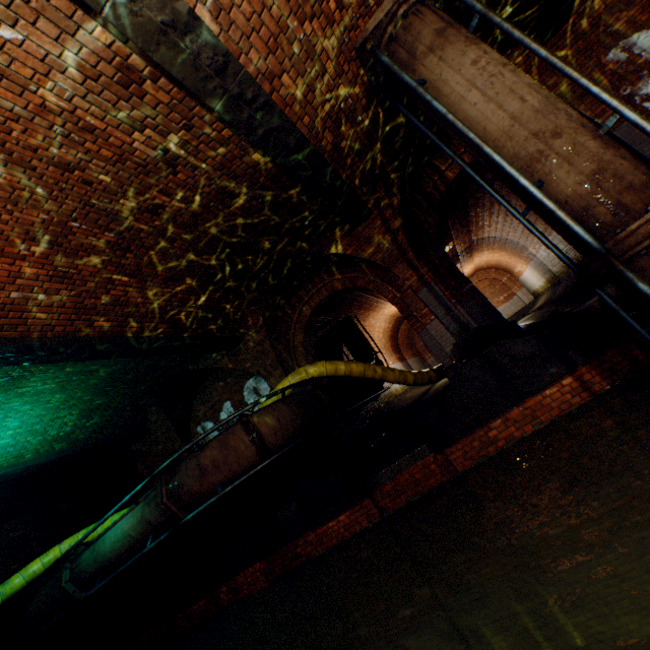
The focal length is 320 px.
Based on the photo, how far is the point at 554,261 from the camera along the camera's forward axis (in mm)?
15109

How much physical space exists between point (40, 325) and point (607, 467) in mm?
9049

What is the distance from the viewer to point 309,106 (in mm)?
4730

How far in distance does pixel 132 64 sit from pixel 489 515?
812 centimetres

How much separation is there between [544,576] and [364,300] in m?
10.4

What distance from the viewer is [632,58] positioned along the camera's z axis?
22.1 feet

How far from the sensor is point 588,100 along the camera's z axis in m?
6.78

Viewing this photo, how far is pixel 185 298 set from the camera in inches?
273

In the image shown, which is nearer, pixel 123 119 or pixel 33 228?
pixel 123 119

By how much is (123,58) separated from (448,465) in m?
7.38

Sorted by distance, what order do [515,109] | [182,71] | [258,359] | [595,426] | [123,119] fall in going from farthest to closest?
[258,359] > [595,426] > [515,109] > [123,119] > [182,71]

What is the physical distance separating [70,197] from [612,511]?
8.84 meters

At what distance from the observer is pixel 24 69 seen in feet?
9.48

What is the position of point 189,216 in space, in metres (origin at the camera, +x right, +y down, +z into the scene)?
(-2.25, -1.80, 5.39)

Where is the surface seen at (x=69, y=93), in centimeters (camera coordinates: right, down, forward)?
(-251, -227, 319)

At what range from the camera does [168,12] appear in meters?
2.88

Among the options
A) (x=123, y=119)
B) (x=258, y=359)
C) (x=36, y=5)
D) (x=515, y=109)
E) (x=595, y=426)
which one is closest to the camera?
(x=36, y=5)

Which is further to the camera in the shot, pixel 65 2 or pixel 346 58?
pixel 346 58

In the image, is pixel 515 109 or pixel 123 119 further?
pixel 515 109

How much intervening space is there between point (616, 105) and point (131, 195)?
5903mm

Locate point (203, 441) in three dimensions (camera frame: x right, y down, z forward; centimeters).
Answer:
(-432, 414, 1158)

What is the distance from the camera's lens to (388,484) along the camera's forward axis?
6633 millimetres

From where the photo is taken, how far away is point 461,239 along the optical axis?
15344mm
